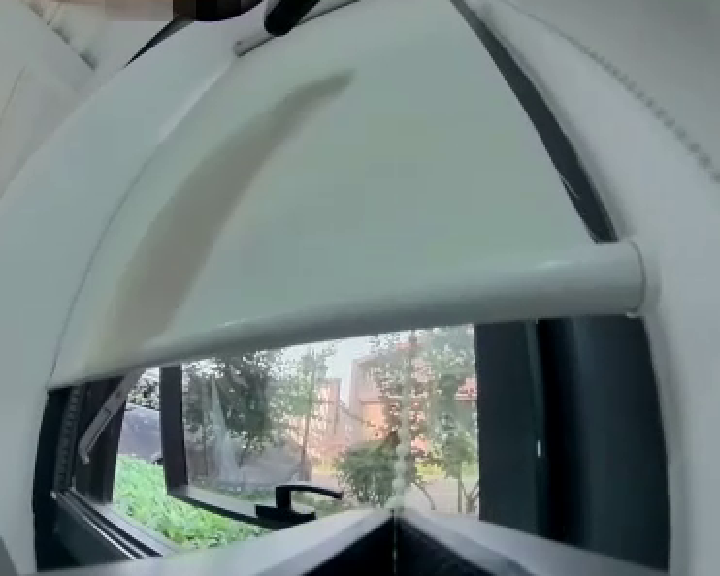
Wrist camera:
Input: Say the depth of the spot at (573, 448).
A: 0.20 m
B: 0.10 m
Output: B: 0.10 m
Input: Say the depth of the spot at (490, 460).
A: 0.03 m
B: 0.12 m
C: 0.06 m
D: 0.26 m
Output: B: 0.12 m
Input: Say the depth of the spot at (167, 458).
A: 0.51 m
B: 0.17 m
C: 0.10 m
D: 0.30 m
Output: A: 0.51 m
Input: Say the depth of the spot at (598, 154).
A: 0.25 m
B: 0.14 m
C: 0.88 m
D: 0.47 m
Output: B: 0.14 m
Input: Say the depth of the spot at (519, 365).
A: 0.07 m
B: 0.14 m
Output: B: 0.14 m
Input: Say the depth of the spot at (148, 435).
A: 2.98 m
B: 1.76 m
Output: A: 2.98 m
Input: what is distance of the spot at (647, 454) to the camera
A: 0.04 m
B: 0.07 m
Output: B: 0.07 m
